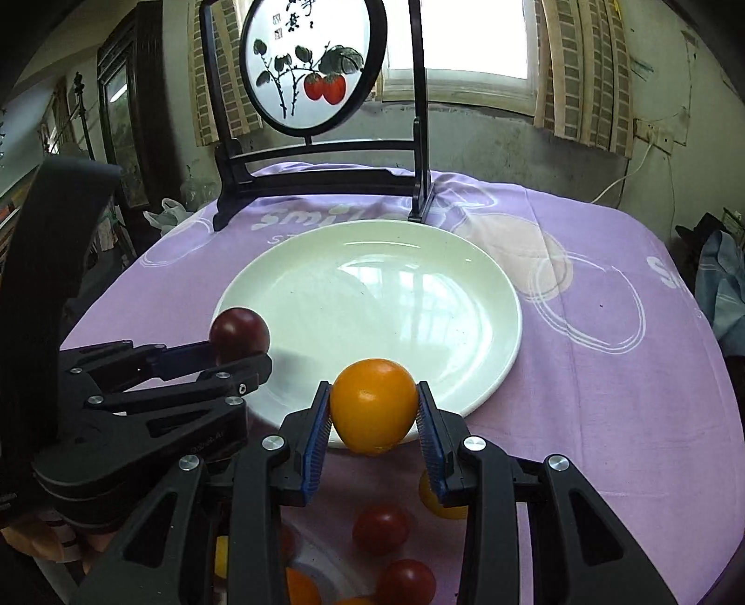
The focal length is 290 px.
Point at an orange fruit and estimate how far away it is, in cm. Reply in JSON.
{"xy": [374, 405], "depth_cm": 10.0}
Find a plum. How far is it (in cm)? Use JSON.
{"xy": [239, 332], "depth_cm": 15.2}
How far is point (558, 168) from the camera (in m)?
0.732
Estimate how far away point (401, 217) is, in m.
0.374
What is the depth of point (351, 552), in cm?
12.2
